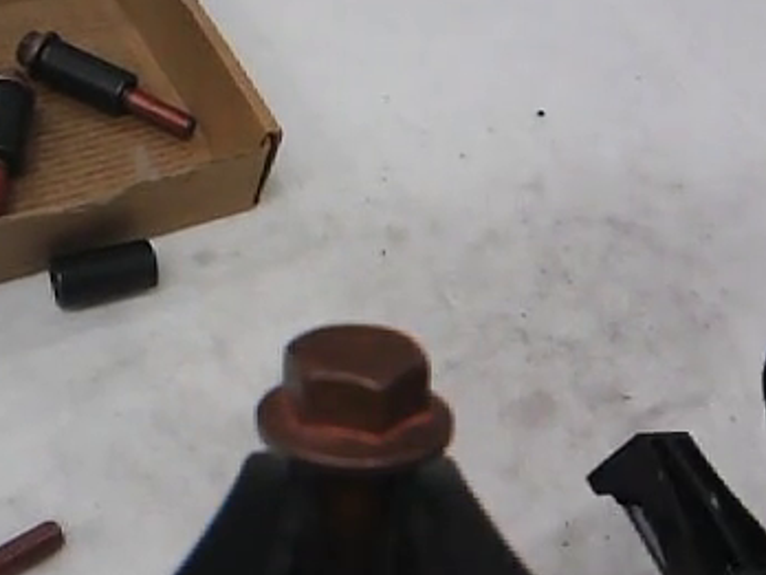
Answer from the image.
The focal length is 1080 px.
the spare sleeve grip opening - 0.7 in
depth at the copper-coloured bolt - 4.2 in
Euclidean the spare sleeve seen at column 106, row 276–the white worktop seen at column 624, row 89 - 10.5 in
the spare sleeve size along longest axis - 1.4 in
